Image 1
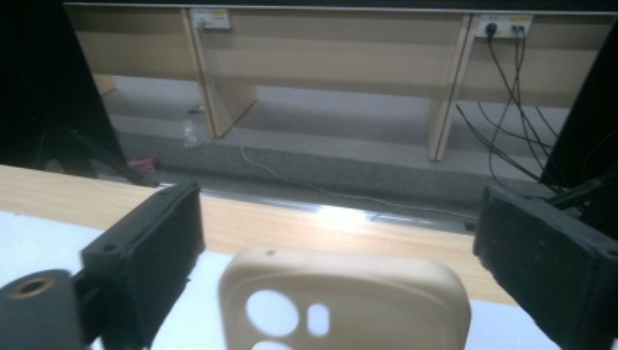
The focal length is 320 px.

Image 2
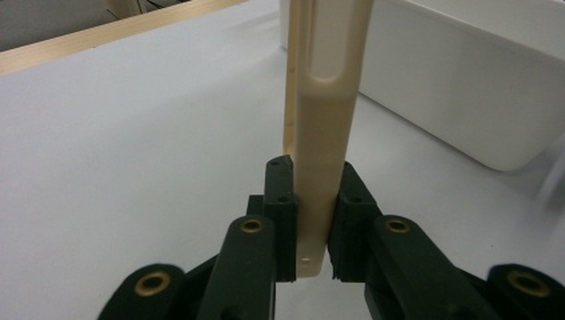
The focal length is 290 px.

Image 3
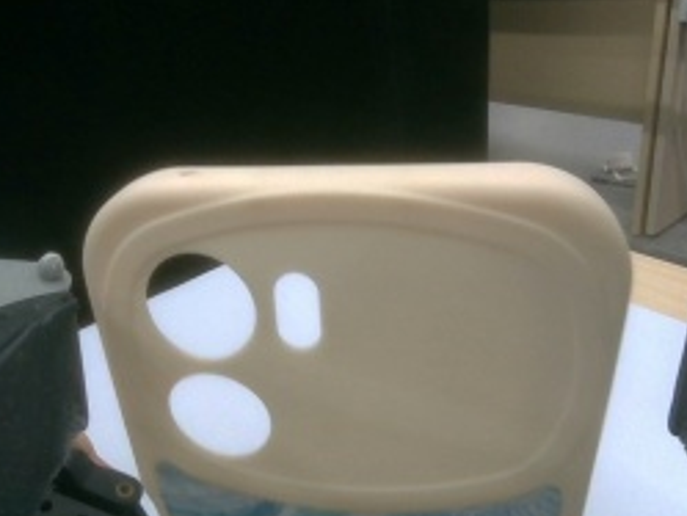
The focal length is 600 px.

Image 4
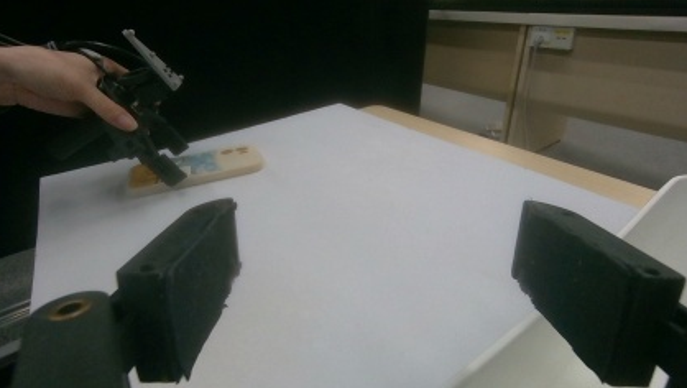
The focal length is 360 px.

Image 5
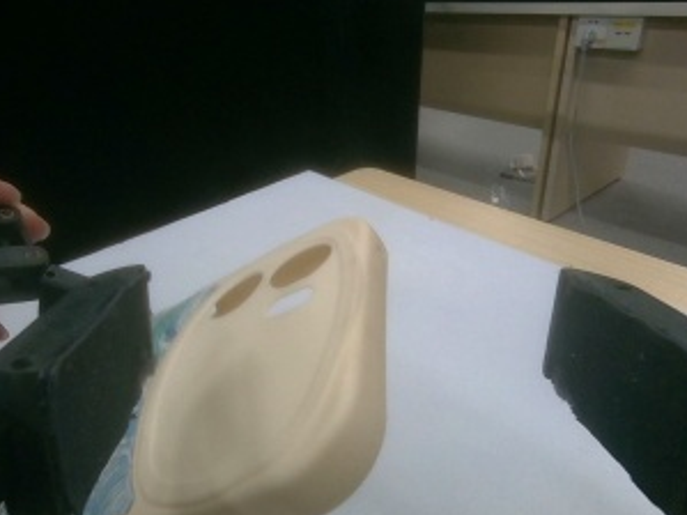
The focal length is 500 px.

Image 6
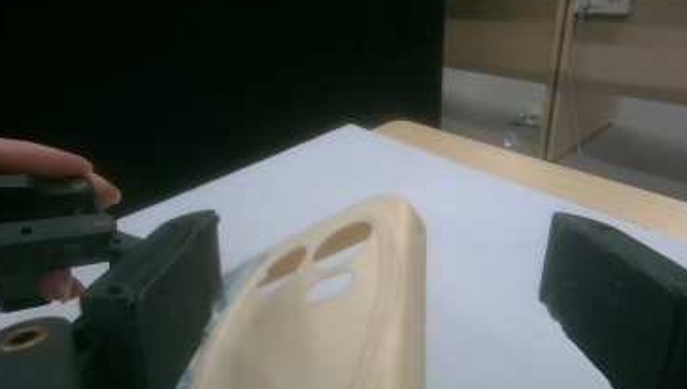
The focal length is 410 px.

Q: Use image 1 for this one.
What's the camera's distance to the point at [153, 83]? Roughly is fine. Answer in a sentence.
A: I'd say 2.6 m.
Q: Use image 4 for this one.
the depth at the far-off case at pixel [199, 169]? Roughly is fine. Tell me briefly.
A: 0.5 m.
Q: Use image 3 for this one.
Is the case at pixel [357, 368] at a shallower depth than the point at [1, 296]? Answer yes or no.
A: Yes
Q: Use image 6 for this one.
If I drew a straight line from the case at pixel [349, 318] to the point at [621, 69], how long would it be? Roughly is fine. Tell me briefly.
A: ~1.7 m
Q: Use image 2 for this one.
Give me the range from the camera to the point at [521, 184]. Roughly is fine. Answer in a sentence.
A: I'd estimate 0.2 m.
